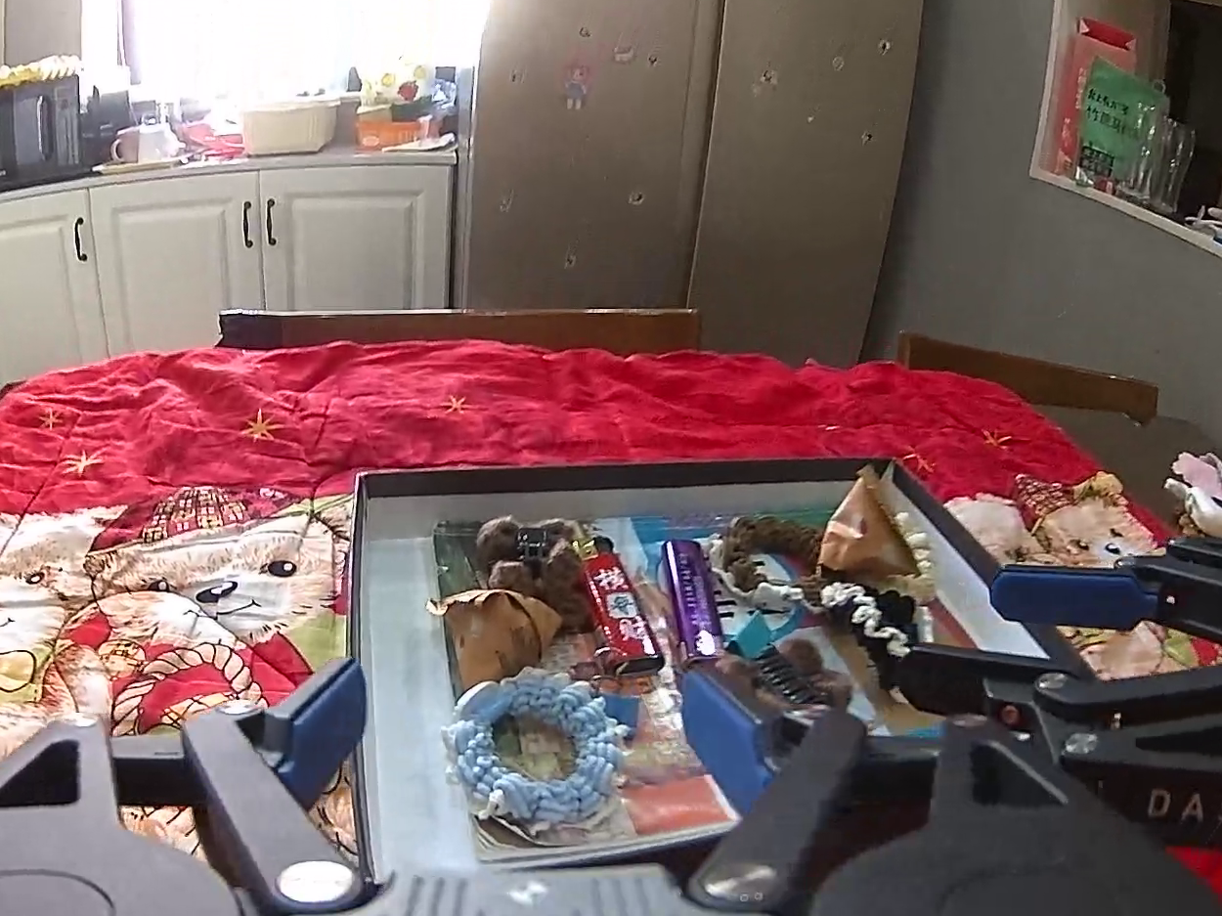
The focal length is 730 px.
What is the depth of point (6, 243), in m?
1.431
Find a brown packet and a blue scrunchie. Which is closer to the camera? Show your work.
Brown packet: pixel (503, 632), depth ≈ 27.1 cm
Blue scrunchie: pixel (499, 791), depth ≈ 22.4 cm
Comparison: 22.4 < 27.1
Closer: blue scrunchie
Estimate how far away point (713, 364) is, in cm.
59.1
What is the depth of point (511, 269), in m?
1.359
